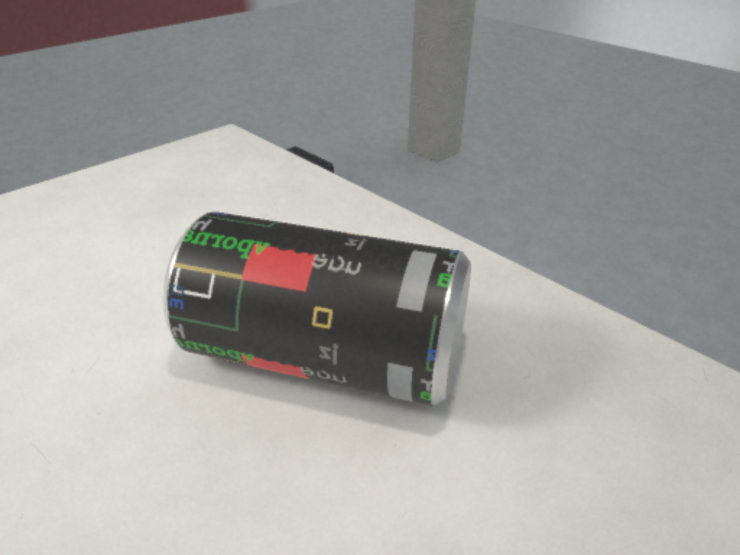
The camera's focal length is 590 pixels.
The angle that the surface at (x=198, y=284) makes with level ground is 52°.
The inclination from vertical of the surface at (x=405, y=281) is 67°.
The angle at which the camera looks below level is 36°.
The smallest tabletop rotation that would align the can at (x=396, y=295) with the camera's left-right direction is 16°.
